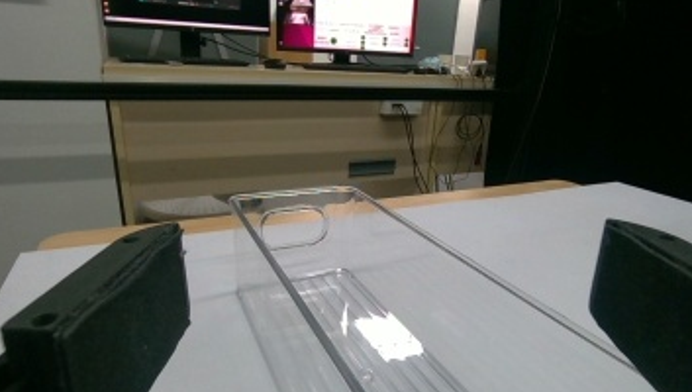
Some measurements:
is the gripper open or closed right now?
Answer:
Open, jaws wide apart.
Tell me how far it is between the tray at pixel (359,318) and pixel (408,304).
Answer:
1.4 inches
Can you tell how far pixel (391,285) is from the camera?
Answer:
11.6 inches
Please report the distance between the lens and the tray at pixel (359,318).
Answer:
11.4 inches
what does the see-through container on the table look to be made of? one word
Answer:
Plastic
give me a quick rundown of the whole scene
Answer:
A clear, open container with an oval cutout in its end sits on a white-topped table, with a dark gripper jaw on either side of the view. Behind it is a light wood desk with two monitors that are on, plus some loose cables hanging down on the right. A dark horizontal bar crosses the view in front of the desk.
